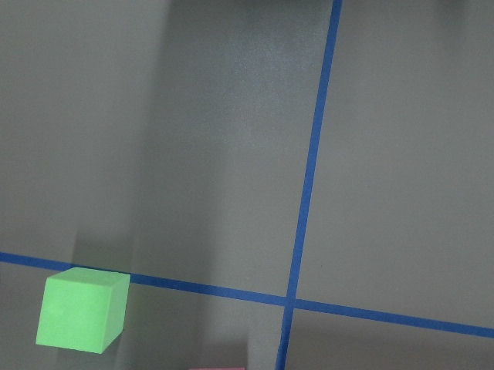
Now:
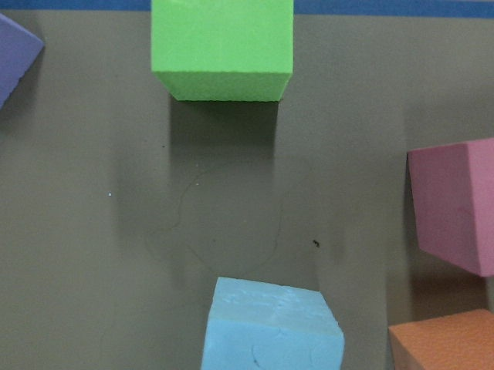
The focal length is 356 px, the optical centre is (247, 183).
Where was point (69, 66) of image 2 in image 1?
[12, 296]
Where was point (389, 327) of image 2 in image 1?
out of view
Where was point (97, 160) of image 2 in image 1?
[18, 350]
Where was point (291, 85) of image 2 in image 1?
[130, 323]
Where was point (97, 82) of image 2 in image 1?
[26, 307]
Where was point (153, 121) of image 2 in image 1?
hidden
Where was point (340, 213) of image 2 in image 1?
out of view
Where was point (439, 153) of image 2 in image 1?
out of view
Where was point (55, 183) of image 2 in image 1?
out of view
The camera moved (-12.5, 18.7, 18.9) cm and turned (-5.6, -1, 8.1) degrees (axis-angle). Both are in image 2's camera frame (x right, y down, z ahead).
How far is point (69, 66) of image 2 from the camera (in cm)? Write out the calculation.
Same point in image 1: (12, 296)
Lens distortion: small
Corrected for the turn = (12, 296) rotated by (5.6, 1, -8.1) degrees = (43, 288)
Parallax in y = 288 − 66 = 222 px
Pixels from centre = 288 − 183 = 105 px
Depth = (focal length × move down − pixels from centre × move ahead) / parallax = (356 × 18.7 − 105 × 18.9) / 222 = (6657.2 − 1984.5) / 222 = 4672.7 / 222 = 21.0 cm
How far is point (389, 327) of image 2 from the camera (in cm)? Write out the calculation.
Same point in image 1: out of view, so can't triangulate
Estimated depth ≈ 21.4 cm
